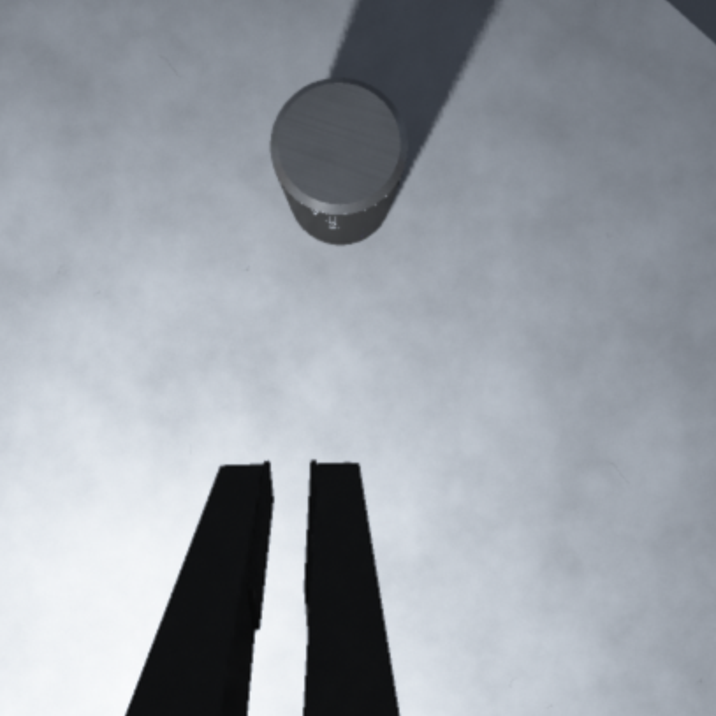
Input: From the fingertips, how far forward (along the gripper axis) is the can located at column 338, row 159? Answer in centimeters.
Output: 23.7
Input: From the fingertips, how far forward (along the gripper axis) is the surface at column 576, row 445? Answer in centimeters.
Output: 25.0
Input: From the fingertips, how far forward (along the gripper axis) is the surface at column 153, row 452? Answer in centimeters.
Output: 24.9
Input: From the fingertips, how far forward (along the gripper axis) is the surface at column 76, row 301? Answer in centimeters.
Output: 30.4
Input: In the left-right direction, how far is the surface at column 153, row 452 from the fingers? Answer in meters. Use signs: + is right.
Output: -0.113
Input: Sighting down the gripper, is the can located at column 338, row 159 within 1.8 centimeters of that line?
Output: Nope
